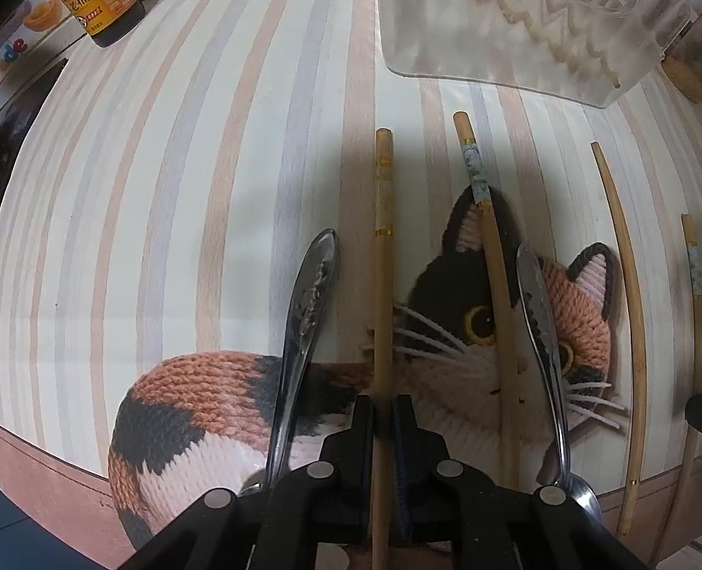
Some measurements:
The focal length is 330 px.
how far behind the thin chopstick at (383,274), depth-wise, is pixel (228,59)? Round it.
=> 4 centimetres.
